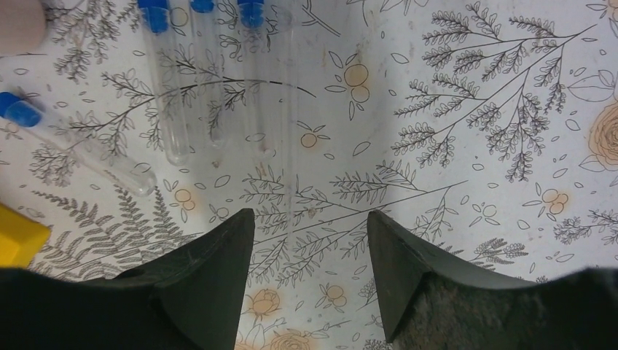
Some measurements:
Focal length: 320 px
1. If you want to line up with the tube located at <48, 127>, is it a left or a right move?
left
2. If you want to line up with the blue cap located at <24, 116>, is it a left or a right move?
left
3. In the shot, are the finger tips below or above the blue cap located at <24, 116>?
below
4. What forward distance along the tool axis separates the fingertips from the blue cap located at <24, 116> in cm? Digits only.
4.3
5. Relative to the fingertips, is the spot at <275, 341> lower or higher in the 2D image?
lower
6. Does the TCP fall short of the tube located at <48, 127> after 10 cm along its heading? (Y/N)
N
